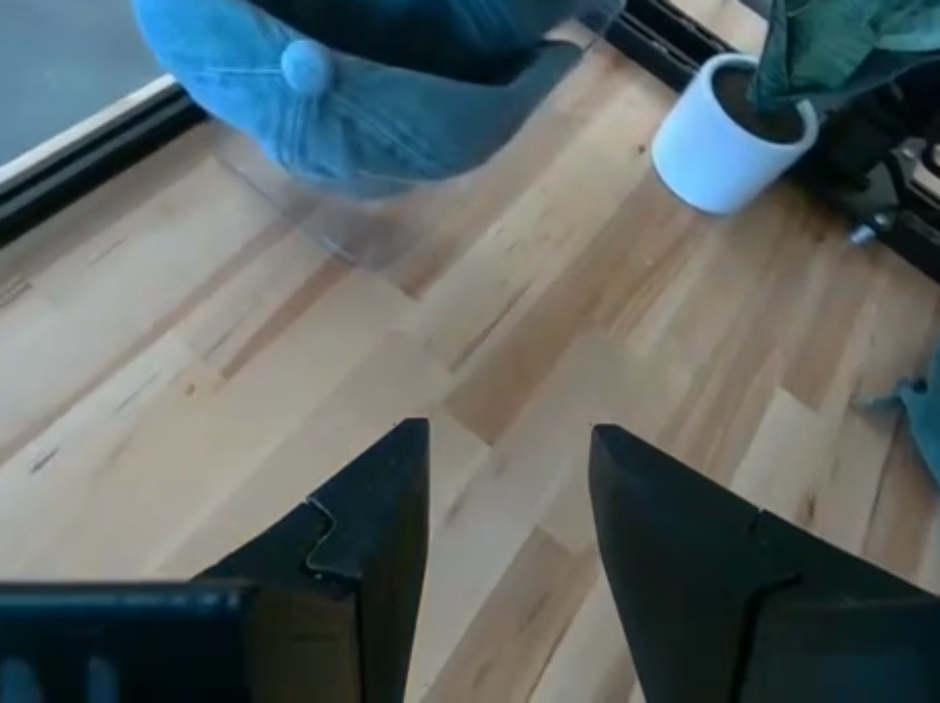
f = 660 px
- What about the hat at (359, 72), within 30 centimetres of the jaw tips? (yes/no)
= Yes.
